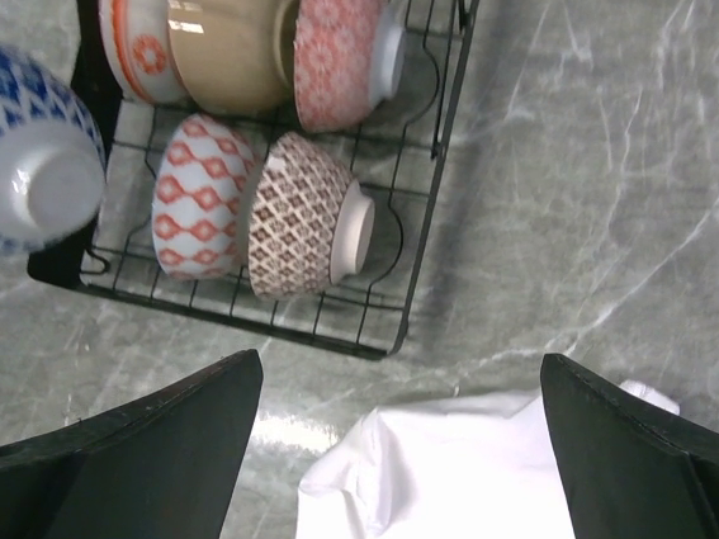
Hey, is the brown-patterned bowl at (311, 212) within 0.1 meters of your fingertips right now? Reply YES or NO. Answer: NO
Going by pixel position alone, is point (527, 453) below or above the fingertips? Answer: below
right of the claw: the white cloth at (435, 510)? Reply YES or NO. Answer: YES
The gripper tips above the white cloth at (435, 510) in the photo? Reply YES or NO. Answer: YES
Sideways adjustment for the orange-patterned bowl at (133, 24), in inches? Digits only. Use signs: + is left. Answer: 7.1
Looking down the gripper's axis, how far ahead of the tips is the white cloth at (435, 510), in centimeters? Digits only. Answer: 4.3
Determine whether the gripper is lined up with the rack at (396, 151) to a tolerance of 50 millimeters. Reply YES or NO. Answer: NO
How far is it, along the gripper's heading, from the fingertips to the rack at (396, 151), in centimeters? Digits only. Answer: 27.4
